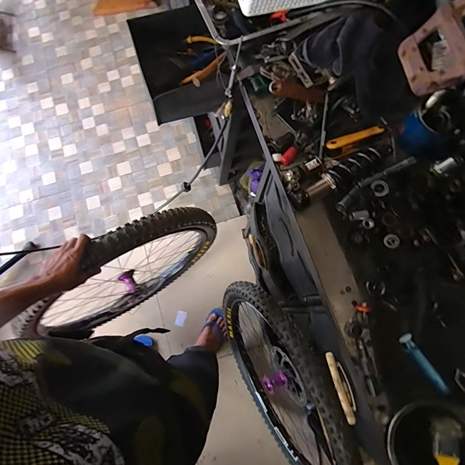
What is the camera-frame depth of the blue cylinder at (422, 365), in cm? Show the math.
Edges: (402, 335), (446, 394)
Real span across the line of sight ≈ 13.3 cm
Span in pixels = √((446 − 402)² + (394 − 335)²) = 74 px
Focal length ≈ 310 px
Depth = focal length × real span / span in pixels = 310 × 13.3 / 74 = 55.7 cm
